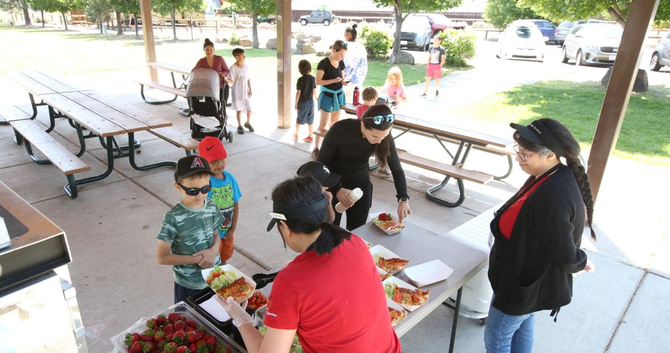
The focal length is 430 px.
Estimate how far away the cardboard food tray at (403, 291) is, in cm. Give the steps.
Edge pixels: (382, 281), (427, 300)
Physical size ~ 28.2 cm
Size in pixels = sqrt((427 - 382)**2 + (300 - 281)**2) = 49 px
Distance from the camera = focal length * physical size / size in pixels = 430 * 28.2 / 49 = 247.5 cm
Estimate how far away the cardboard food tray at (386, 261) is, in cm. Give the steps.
Edge pixels: (369, 248), (404, 268)
Physical size ~ 26.0 cm
Size in pixels = sqrt((404 - 369)**2 + (268 - 248)**2) = 40 px
Distance from the camera = focal length * physical size / size in pixels = 430 * 26.0 / 40 = 279.5 cm
